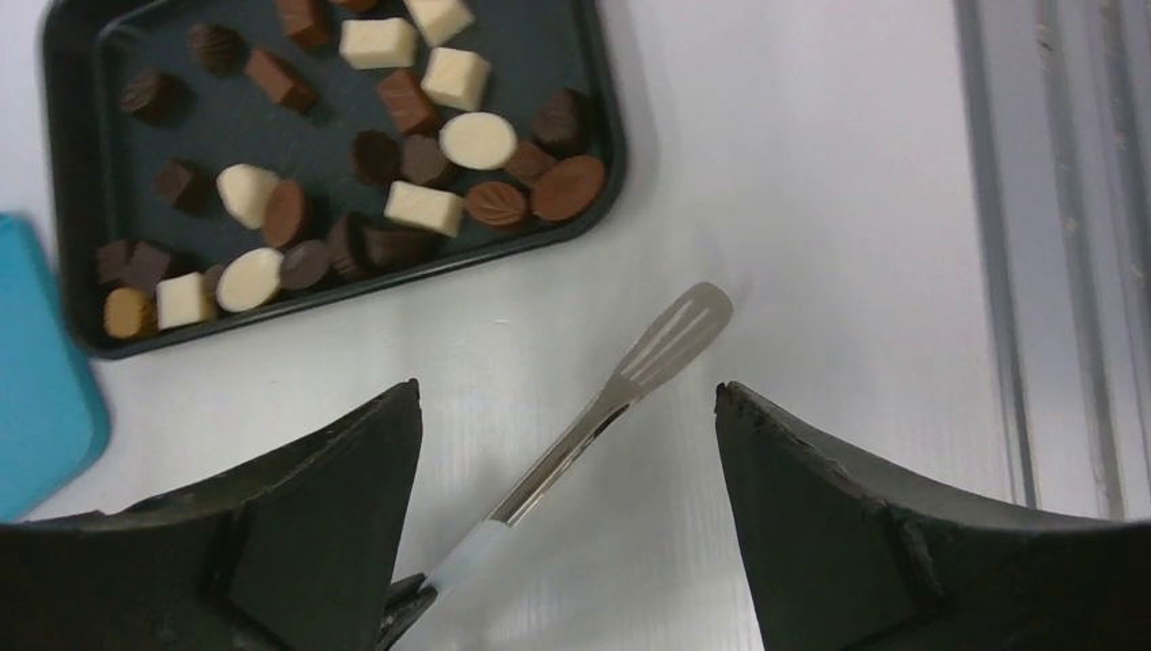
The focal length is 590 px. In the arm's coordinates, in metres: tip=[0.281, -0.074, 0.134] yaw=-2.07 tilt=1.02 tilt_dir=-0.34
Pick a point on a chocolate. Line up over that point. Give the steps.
Chocolate: at (565, 193)
Where the gripper would land: (638, 392)
Error right in the image ≈ -0.029 m
Error up in the image ≈ 0.091 m
Image right, in the arm's axes = (cos(yaw), sin(yaw)) = (cos(-2.07), sin(-2.07)) = (-0.479, -0.878)
Image up, in the arm's axes = (-sin(yaw), cos(yaw)) = (0.878, -0.479)
Move = error right * image right + error up * image up = -0.029 * (-0.479, -0.878) + 0.091 * (0.878, -0.479) = (0.094, -0.018) m
Goal = tip + move = (0.281, -0.074) + (0.094, -0.018) = (0.375, -0.092) m
Distance to move = sqrt(0.094^2 + (-0.018)^2) = 0.096 m
Already lined up (within 0.02 m)? 0.096 >= 0.02, so no
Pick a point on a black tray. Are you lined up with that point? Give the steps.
Black tray: at (109, 37)
Where the gripper would land: (638, 392)
Error right in the image ≈ -0.341 m
Error up in the image ≈ 0.229 m
Image right, in the arm's axes = (cos(yaw), sin(yaw)) = (cos(-2.07), sin(-2.07)) = (-0.479, -0.878)
Image up, in the arm's axes = (-sin(yaw), cos(yaw)) = (0.878, -0.479)
Move = error right * image right + error up * image up = -0.341 * (-0.479, -0.878) + 0.229 * (0.878, -0.479) = (0.364, 0.190) m
Goal = tip + move = (0.281, -0.074) + (0.364, 0.190) = (0.645, 0.116) m
Distance to move = sqrt(0.364^2 + 0.190^2) = 0.411 m
Lined up (within 0.02 m)? 0.411 >= 0.02, so no
